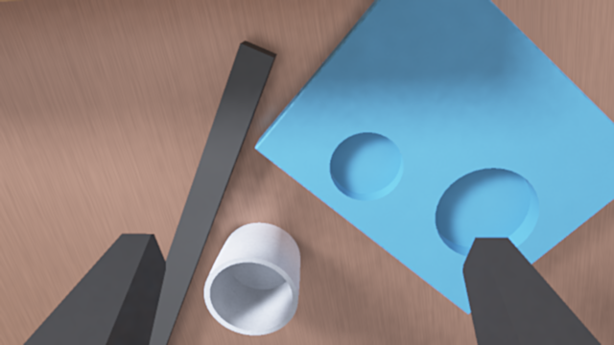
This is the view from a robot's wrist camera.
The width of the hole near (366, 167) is 0.9 in.
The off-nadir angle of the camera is 22°.
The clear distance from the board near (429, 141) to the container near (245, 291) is 0.8 in.
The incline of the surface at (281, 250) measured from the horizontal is 88°.
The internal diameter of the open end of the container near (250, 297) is 1.1 in.
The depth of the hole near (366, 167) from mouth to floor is 0.2 in.
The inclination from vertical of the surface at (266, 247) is 2°.
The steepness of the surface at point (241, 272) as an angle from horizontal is 0°.
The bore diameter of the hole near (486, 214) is 1.3 in.
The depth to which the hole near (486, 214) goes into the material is 0.3 in.
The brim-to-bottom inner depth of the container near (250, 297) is 0.9 in.
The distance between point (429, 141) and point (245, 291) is 3.4 in.
